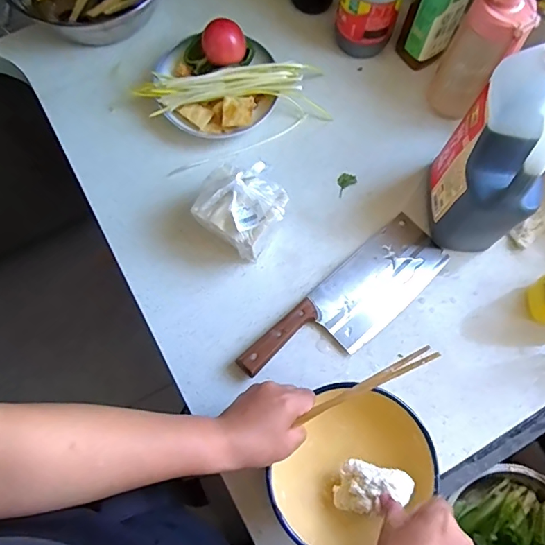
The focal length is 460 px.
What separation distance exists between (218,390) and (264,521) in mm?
154

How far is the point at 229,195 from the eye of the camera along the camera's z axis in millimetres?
523

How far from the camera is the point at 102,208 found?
0.61 meters

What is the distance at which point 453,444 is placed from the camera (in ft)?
1.76

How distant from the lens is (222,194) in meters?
0.52

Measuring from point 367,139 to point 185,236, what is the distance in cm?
29.1

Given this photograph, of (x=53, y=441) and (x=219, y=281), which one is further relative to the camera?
(x=219, y=281)

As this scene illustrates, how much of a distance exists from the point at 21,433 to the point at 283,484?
297mm

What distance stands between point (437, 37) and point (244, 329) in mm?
476

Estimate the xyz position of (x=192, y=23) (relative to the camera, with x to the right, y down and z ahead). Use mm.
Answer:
(-121, -376, 690)

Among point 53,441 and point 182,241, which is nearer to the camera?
point 53,441

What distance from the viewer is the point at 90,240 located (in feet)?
4.61

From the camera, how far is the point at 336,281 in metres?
0.59

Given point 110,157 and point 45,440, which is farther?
point 110,157

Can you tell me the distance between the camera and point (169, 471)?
383 millimetres

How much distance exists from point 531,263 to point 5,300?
1431mm

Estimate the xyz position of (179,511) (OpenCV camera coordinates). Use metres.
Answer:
(-0.087, 0.223, 0.427)

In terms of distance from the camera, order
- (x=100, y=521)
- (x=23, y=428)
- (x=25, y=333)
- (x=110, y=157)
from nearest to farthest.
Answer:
(x=23, y=428), (x=100, y=521), (x=110, y=157), (x=25, y=333)

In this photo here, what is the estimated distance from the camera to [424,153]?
2.090ft

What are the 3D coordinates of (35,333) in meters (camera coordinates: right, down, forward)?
(-0.780, 0.202, 1.507)

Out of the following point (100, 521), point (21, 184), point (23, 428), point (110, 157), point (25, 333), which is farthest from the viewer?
point (25, 333)

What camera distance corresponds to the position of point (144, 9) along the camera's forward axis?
2.160ft

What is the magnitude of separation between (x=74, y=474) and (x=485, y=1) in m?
0.62
